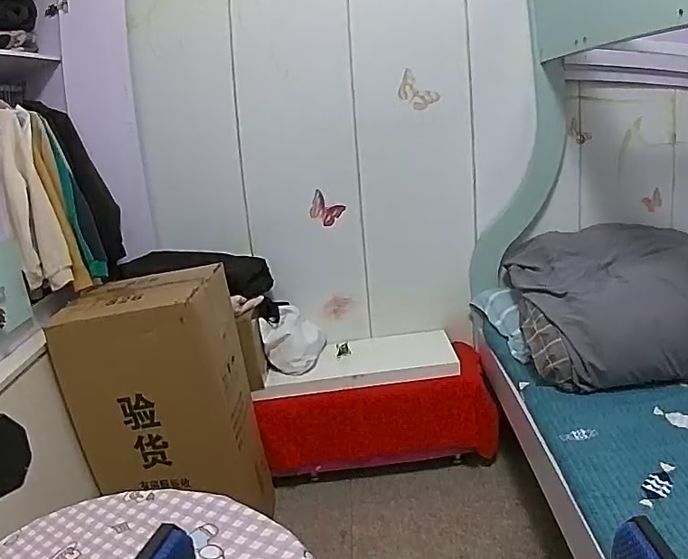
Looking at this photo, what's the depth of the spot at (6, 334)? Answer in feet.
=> I'd say 4.2 feet.
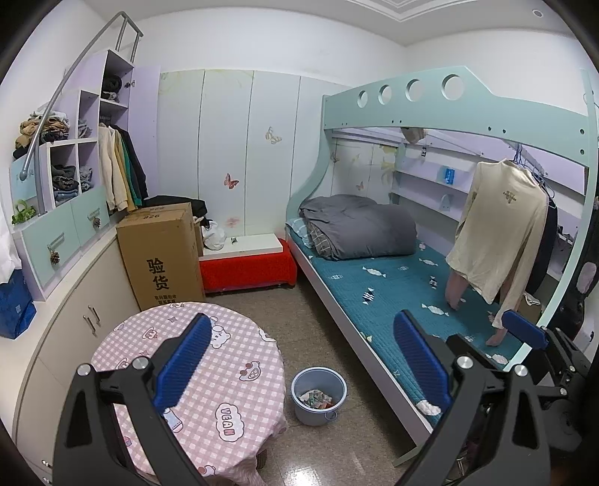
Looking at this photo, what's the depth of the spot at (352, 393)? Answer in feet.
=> I'd say 3.6 feet.
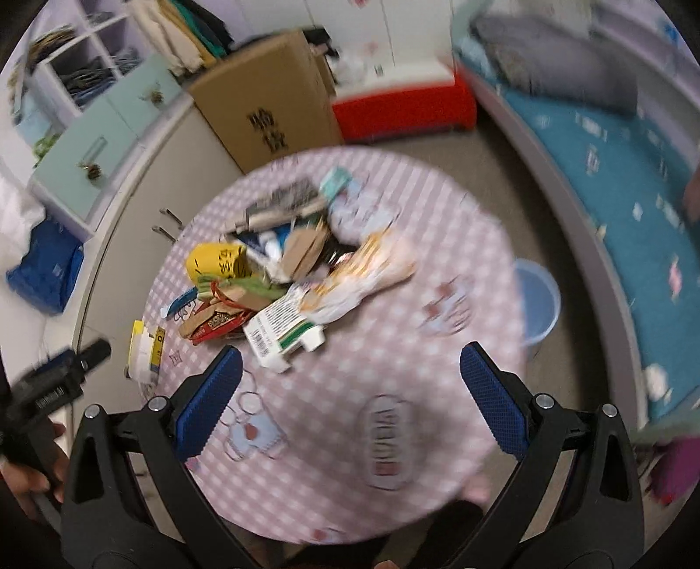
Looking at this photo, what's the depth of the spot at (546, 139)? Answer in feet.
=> I'd say 2.2 feet.
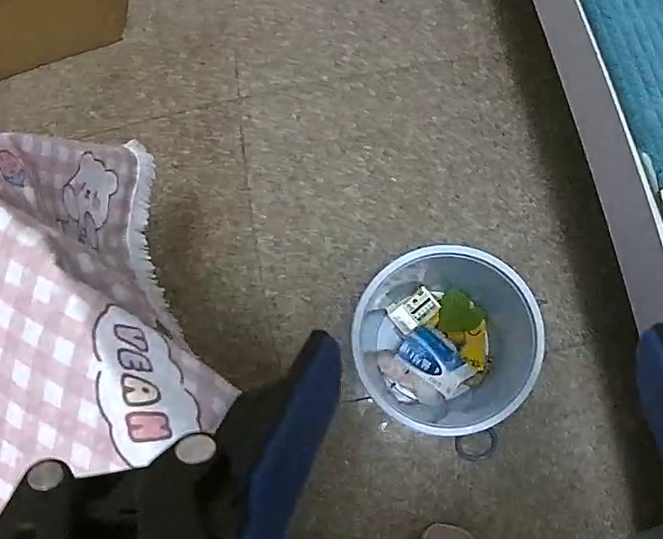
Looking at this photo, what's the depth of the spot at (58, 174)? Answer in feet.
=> I'd say 1.5 feet.
